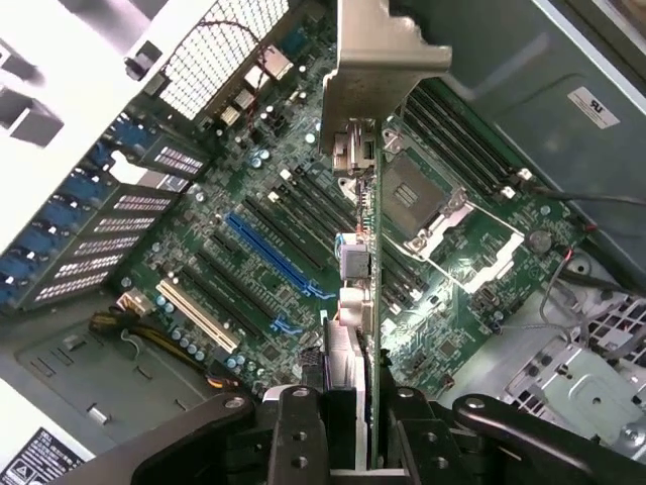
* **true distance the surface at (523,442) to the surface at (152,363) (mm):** 293
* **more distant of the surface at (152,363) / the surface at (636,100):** surface at (152,363)
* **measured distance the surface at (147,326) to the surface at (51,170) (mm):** 175
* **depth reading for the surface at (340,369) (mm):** 127
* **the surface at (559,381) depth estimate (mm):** 276
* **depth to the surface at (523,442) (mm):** 89
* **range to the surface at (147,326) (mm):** 332
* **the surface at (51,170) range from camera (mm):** 193
